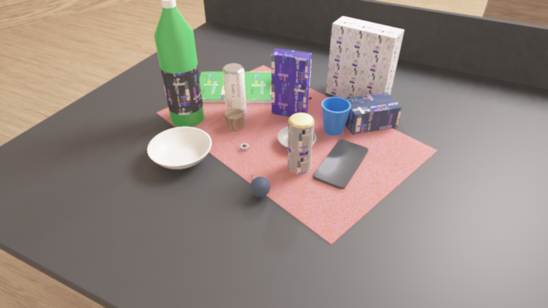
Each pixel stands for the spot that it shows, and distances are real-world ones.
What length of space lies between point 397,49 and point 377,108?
16.4 cm

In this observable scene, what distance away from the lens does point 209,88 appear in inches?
45.04

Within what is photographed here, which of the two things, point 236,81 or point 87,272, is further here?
point 236,81

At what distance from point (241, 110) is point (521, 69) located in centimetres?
83.8

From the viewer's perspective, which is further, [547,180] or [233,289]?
[547,180]

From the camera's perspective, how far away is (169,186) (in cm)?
85.2

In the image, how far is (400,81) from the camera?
1202 millimetres

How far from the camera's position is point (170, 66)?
2.976 feet

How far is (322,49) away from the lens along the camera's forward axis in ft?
4.519

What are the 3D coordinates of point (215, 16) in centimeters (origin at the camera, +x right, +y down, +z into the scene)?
(-22.8, -53.9, 154.9)

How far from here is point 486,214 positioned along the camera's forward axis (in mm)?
792

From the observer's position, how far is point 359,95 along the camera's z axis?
1092 mm

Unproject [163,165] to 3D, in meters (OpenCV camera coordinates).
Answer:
(-0.238, 0.026, 0.855)

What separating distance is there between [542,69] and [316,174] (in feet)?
2.592

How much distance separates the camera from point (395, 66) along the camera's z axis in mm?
1044

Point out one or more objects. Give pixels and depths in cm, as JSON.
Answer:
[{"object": "phone", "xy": [340, 164], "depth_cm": 89.4}, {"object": "can", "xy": [234, 87], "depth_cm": 99.0}, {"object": "cylinder", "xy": [235, 120], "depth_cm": 98.1}, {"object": "bowl", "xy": [179, 147], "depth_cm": 94.7}]

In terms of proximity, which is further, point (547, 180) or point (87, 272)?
point (547, 180)

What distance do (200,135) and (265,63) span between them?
1.494 ft
